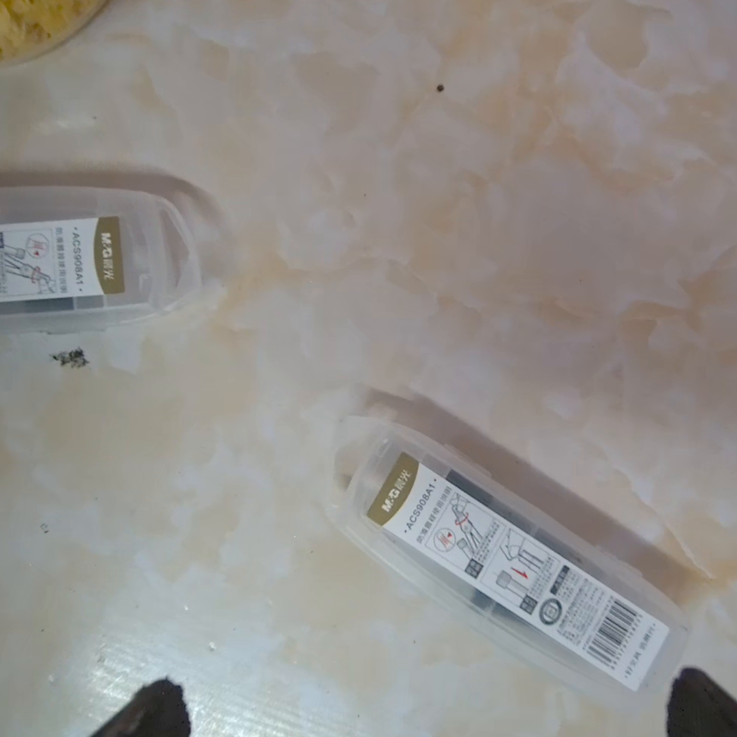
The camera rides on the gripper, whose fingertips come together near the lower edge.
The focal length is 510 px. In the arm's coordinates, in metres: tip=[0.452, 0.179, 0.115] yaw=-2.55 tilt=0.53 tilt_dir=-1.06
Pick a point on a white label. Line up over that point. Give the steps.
White label: at (438, 520)
Going straight down, the gripper lands at: (418, 581)
Offset right in the picture ≈ 0.006 m
Offset up in the picture ≈ 0.024 m
Picture right, in the arm's axes = (cos(yaw), sin(yaw)) = (cos(-2.55), sin(-2.55)) = (-0.830, -0.558)
Picture up, in the arm's axes = (-sin(yaw), cos(yaw)) = (0.558, -0.830)
Move = offset right × picture right + offset up × picture up = 0.006 × (-0.830, -0.558) + 0.024 × (0.558, -0.830) = (0.008, -0.023) m
New position = tip + move = (0.452, 0.179) + (0.008, -0.023) = (0.460, 0.156) m
Length of the move = √(0.008² + (-0.023)²) = 0.024 m
Lined up before the move (within 0.02 m)? 0.024 ≥ 0.02, so no
